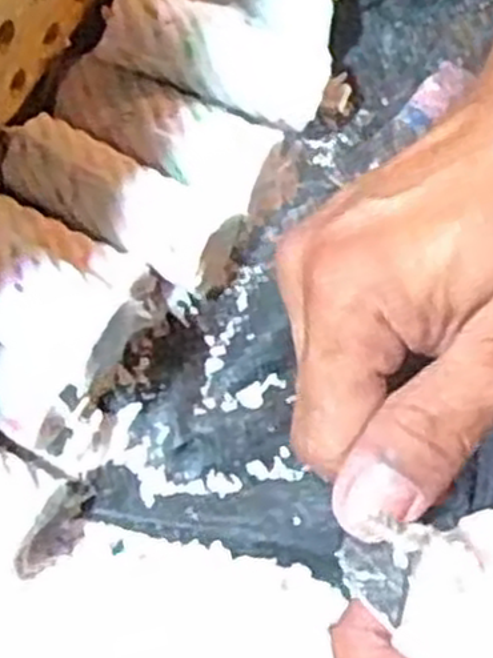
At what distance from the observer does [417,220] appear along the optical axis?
0.24 metres

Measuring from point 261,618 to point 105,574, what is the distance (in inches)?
3.27

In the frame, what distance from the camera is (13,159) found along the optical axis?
1.791ft

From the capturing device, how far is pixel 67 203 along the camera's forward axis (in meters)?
0.54

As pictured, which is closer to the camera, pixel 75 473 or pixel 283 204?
pixel 75 473

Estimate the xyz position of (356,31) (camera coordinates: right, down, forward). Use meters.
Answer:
(0.073, -0.198, 0.624)

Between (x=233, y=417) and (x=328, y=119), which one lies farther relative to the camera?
(x=328, y=119)

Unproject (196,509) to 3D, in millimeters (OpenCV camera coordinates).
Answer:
(-27, 95, 518)

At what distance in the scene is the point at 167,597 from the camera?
19.88 inches

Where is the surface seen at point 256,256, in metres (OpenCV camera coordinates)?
(0.006, -0.044, 0.572)

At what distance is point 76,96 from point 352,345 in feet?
1.19

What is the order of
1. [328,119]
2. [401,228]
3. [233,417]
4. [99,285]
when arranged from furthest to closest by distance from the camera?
[328,119], [233,417], [99,285], [401,228]

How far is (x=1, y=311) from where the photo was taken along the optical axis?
1.576ft

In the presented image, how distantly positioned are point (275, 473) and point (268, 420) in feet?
0.10

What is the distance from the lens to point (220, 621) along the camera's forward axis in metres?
0.50

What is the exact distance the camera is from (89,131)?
56.0 centimetres

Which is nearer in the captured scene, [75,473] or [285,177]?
[75,473]

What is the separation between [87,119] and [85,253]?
0.299 ft

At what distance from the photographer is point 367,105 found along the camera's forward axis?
60.4 cm

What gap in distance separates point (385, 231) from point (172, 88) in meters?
0.35

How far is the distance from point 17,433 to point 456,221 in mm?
332

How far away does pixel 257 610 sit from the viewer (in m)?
0.50

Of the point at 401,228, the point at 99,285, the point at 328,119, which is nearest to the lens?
the point at 401,228
